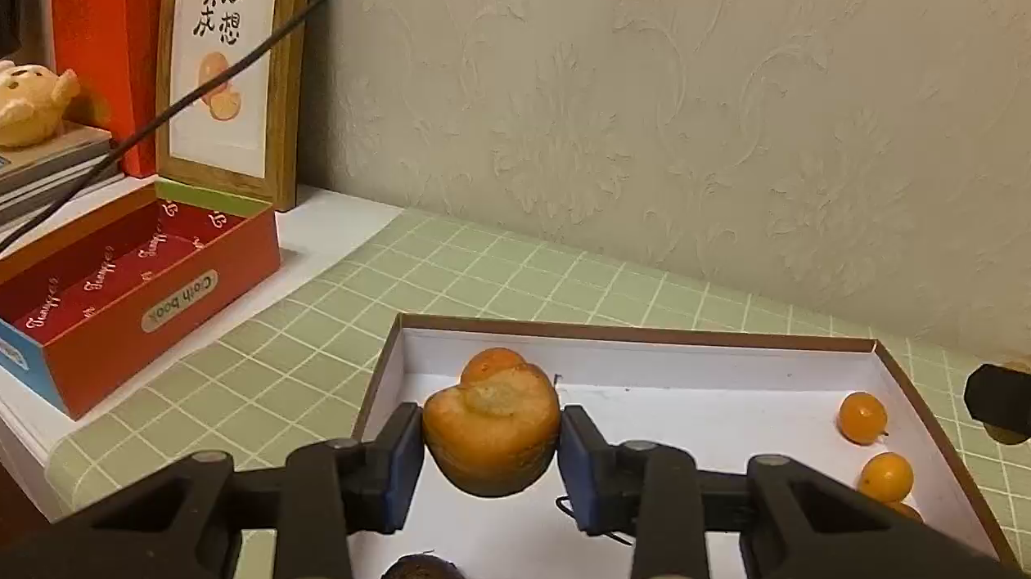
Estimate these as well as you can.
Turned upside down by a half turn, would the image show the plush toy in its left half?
No
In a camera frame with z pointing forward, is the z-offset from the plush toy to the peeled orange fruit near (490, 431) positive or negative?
Negative
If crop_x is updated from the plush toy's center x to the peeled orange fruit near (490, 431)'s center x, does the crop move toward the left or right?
Right
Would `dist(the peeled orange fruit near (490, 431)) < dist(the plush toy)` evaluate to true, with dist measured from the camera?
Yes
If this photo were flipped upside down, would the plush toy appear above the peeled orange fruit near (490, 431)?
No
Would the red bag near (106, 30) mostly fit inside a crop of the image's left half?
Yes
